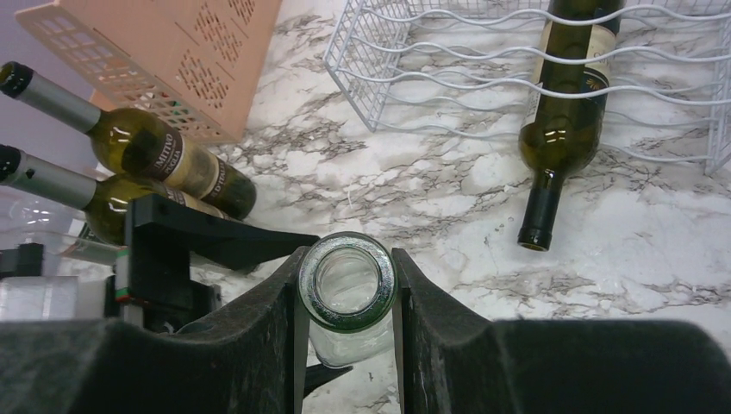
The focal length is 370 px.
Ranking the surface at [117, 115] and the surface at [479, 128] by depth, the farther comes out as the surface at [479, 128].
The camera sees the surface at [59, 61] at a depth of 0.68 m.
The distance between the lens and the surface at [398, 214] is 0.46 m.
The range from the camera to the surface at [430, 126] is 0.47 m.
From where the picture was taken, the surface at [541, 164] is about 0.36 m away.
